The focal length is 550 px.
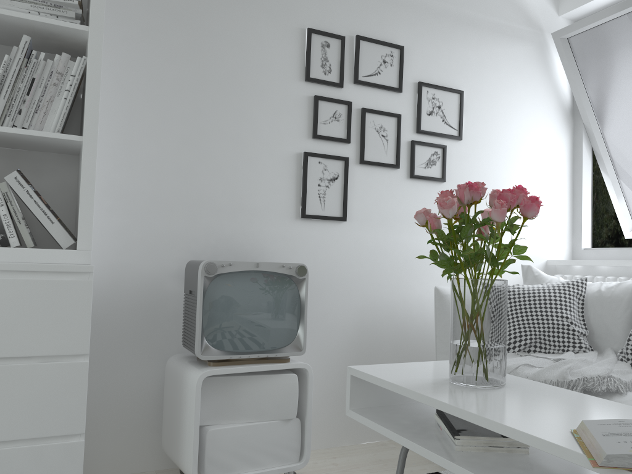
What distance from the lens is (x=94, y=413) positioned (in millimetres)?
2103

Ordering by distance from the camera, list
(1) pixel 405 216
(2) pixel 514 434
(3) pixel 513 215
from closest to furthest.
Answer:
(2) pixel 514 434 → (1) pixel 405 216 → (3) pixel 513 215

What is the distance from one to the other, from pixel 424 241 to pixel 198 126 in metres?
1.26

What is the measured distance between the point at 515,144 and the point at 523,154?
0.28ft

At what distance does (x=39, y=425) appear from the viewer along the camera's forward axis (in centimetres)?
163

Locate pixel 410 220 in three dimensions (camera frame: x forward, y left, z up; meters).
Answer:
(2.78, -0.48, 0.08)

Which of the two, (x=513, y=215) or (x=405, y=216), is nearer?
(x=405, y=216)

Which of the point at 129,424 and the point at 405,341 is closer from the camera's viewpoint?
the point at 129,424

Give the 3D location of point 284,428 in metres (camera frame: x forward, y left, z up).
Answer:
(2.03, 0.12, -0.71)

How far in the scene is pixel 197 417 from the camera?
1.84m

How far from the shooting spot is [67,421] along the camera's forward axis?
1.66 metres

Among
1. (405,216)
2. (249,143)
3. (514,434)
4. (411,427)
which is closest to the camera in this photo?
(514,434)

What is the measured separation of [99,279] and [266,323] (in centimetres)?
69

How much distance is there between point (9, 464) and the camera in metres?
1.59

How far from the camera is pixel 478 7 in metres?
3.02

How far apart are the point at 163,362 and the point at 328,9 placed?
1.77 meters

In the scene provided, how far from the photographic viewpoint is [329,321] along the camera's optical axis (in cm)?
256

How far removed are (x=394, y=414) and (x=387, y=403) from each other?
106 mm

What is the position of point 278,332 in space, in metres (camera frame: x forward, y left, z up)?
(2.04, 0.14, -0.36)

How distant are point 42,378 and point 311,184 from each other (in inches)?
53.9

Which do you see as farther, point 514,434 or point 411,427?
point 411,427

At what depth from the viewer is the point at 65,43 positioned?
1.97 m

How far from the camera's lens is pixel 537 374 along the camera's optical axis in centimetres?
202
